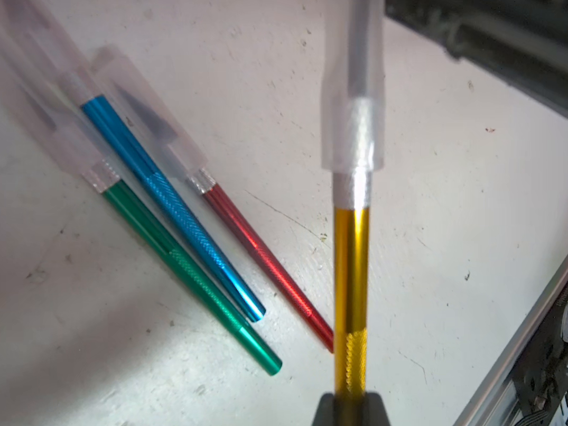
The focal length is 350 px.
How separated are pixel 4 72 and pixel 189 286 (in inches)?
3.18

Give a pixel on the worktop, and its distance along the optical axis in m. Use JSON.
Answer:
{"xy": [2, 396], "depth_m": 0.119}

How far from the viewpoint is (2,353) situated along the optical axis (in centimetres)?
11.9

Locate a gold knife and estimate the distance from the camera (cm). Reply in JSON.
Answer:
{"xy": [351, 277], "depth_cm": 7.8}

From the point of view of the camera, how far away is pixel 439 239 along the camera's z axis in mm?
210

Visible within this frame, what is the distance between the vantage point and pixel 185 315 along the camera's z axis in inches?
5.61

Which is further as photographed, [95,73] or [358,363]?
[95,73]

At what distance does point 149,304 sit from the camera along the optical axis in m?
0.137

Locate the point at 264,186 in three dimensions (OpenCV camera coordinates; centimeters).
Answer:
(-0.7, -1.0, 15.6)

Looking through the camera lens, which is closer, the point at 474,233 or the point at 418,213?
the point at 418,213

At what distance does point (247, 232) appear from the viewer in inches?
5.78

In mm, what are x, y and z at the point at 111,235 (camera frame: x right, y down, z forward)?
(-56, 7, 131)

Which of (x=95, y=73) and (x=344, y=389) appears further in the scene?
(x=95, y=73)

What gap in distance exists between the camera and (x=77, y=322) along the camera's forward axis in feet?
0.417

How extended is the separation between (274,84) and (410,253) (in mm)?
115

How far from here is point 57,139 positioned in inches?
4.78

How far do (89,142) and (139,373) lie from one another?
7.5 centimetres

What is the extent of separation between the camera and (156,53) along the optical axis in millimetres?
136

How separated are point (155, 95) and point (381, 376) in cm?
16.6
